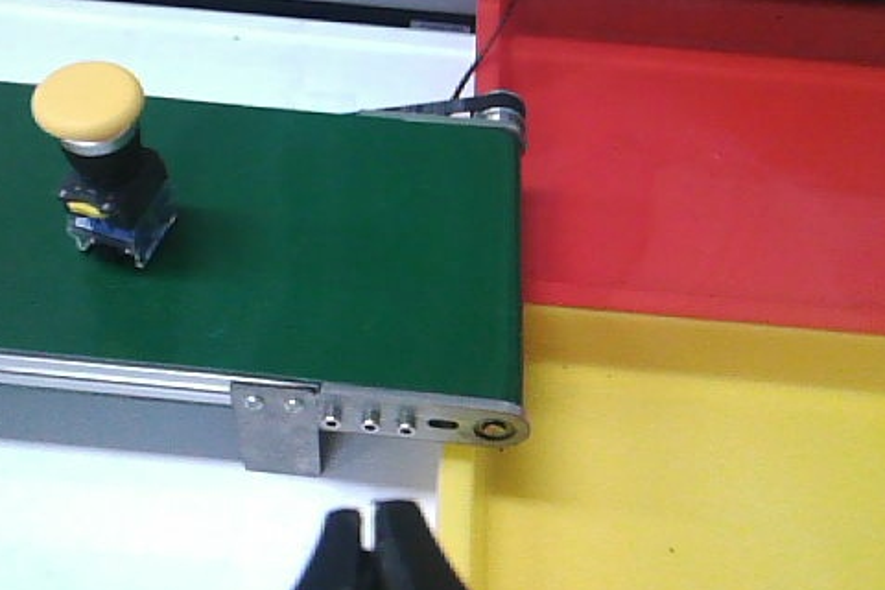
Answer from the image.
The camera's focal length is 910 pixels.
Query: From the camera's view, which side of the gripper, right or left, is the same side the yellow button at 89,100 is on?
Result: Left.
Query: To slide the yellow tray at 716,542 to the horizontal centre of the photo, which way should it move, right or left?
Result: Left.
